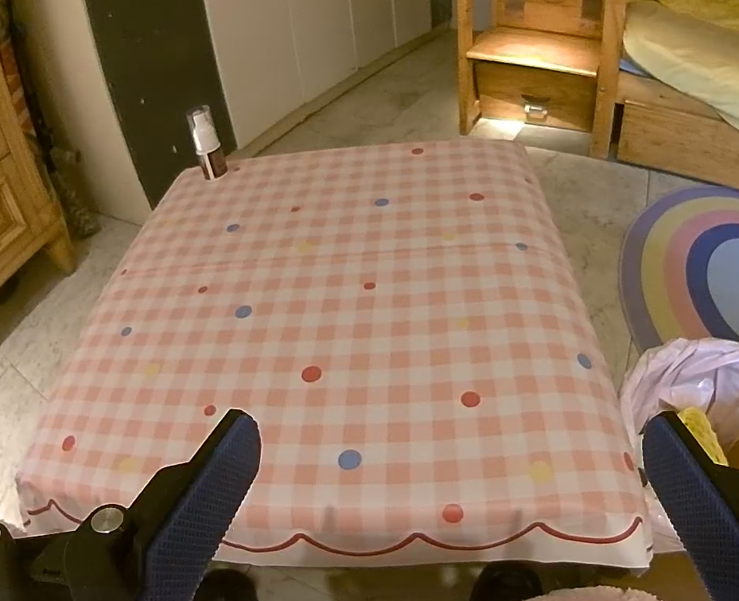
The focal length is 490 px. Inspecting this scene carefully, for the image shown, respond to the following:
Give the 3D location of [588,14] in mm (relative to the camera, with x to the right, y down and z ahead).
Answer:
(707, -976, 1339)

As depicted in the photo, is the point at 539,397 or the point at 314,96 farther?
the point at 314,96

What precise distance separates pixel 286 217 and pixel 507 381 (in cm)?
29.9

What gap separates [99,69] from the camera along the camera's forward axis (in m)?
1.004

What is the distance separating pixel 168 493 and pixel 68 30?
1.367m

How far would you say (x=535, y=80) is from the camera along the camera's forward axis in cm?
140.5

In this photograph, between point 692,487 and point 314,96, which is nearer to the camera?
point 692,487

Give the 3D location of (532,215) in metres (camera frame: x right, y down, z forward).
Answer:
(0.165, -0.087, 0.477)

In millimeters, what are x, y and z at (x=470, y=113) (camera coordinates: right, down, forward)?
(320, -618, 1514)

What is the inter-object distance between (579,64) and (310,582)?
144.4cm

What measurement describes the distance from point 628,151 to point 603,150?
0.081 m

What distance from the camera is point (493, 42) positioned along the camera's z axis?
1395 millimetres

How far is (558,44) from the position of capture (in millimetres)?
1361

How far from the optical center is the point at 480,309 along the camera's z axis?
1.243ft

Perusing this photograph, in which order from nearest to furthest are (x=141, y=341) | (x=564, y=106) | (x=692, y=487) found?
(x=692, y=487) < (x=141, y=341) < (x=564, y=106)

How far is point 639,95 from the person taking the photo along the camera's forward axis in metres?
1.135

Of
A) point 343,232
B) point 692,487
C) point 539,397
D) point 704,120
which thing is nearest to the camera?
point 692,487

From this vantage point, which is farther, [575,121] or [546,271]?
[575,121]

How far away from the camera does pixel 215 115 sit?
138.9cm

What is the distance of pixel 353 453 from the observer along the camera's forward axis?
1.000 ft

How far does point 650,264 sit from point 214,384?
3.213ft

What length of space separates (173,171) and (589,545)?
1.381 metres

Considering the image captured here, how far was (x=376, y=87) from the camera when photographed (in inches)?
76.58
